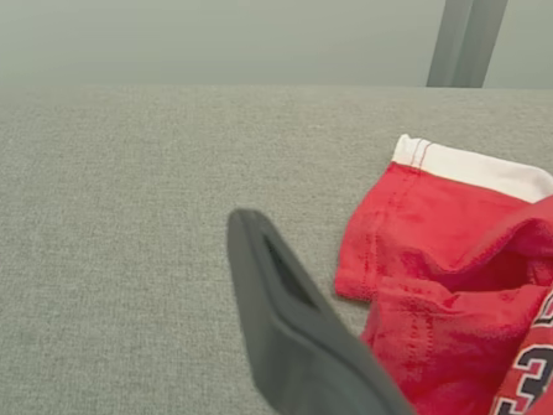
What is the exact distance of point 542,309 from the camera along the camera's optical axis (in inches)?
9.66

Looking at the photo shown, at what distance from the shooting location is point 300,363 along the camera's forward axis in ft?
0.279

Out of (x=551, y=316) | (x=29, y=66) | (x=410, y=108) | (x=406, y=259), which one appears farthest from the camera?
(x=29, y=66)

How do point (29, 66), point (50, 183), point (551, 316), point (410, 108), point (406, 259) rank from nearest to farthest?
1. point (551, 316)
2. point (406, 259)
3. point (50, 183)
4. point (410, 108)
5. point (29, 66)

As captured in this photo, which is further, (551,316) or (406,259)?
(406,259)

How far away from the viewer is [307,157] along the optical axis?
41.3cm

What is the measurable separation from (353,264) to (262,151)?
0.127 meters

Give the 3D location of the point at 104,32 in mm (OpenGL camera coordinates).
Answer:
(-220, 233, -774)

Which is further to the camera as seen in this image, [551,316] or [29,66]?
[29,66]

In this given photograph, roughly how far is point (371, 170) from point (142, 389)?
216mm

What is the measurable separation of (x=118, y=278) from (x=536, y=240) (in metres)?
0.177

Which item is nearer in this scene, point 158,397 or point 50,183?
point 158,397

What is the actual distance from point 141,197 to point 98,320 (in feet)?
0.331

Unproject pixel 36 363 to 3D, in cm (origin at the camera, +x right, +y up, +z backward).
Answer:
(-10.1, -6.9, -24.6)

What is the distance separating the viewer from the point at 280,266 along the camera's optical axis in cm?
9.8

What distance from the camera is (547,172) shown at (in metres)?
0.421

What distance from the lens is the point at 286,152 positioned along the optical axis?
416 mm

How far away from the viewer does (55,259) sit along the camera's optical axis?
0.299 m

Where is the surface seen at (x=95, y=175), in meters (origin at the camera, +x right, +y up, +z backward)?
(-0.111, 0.020, -0.371)

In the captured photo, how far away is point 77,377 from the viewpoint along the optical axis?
0.800 feet

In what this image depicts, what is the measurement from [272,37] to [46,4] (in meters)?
0.298

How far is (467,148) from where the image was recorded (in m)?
0.445

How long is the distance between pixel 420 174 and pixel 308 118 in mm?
105
